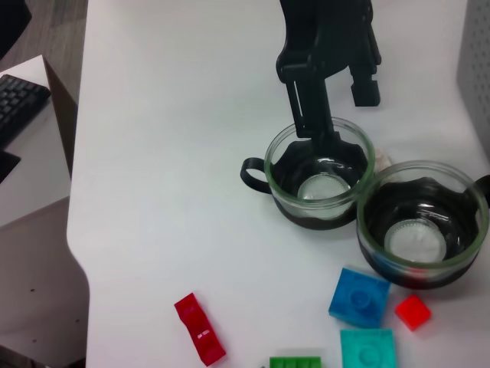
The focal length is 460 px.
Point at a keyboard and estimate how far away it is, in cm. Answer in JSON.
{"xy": [23, 97], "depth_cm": 80.3}
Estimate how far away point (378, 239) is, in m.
0.32
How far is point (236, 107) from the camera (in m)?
0.43
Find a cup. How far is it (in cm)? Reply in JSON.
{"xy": [315, 183], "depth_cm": 36.3}
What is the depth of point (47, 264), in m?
0.77
